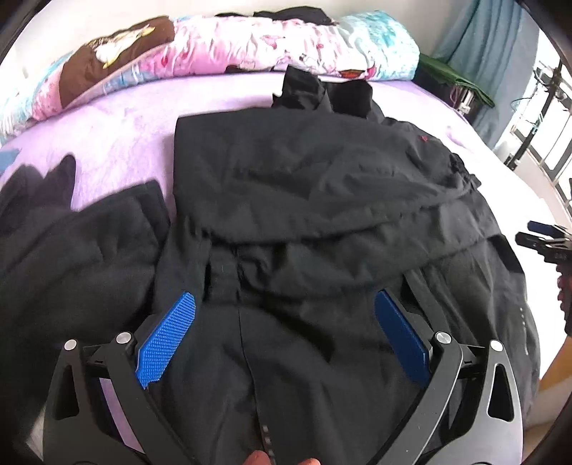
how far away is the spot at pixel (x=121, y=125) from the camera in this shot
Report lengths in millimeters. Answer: 355 millimeters.
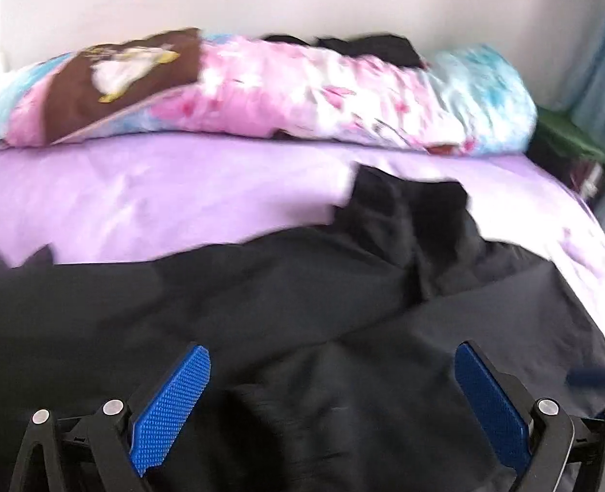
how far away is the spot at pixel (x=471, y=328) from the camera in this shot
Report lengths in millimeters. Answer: 292 millimeters.
